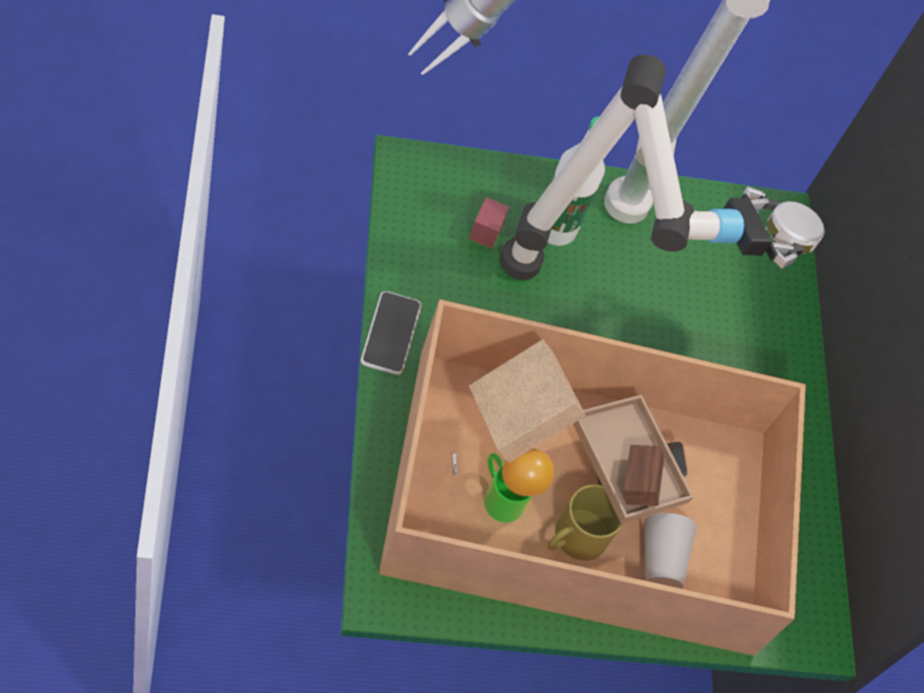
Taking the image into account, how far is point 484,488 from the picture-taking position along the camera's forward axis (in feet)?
8.306

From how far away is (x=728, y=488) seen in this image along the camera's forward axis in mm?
2614

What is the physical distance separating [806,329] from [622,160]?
42.40 inches

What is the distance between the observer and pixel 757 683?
9.573 ft

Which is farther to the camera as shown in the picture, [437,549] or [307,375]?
[307,375]

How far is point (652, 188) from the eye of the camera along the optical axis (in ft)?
7.747

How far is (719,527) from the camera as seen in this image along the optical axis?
8.451ft

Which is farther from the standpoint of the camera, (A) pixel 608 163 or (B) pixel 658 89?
(A) pixel 608 163

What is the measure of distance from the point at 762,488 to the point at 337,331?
3.694 feet

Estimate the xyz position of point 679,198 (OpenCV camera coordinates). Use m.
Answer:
(0.322, -0.219, 2.364)

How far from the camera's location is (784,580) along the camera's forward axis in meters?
2.393

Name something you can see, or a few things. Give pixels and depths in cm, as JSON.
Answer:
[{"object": "mug", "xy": [502, 496], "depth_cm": 244.4}]

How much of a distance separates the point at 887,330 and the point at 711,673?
956 millimetres

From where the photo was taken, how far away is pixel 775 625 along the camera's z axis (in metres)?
2.367

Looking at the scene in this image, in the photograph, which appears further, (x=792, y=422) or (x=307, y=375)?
(x=307, y=375)

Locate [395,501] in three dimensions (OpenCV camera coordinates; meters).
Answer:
(-0.103, 0.238, 2.440)

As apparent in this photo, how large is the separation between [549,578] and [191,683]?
0.937m

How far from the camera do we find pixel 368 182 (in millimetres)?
3605
